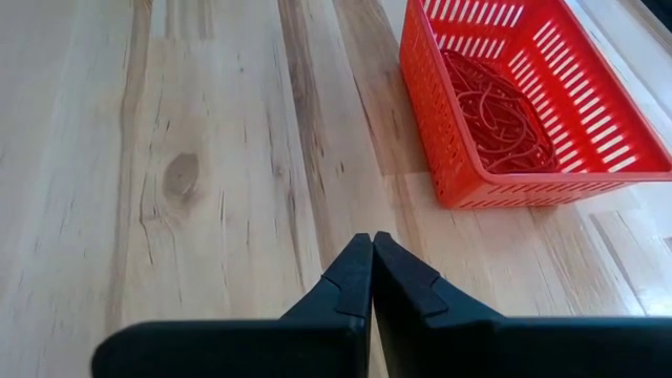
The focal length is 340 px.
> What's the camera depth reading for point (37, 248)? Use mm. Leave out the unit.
149
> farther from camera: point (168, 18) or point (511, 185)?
point (168, 18)
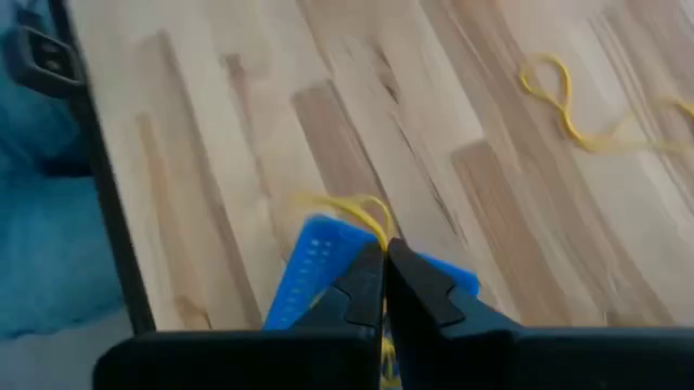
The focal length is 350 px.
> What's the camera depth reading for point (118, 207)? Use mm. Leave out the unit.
322
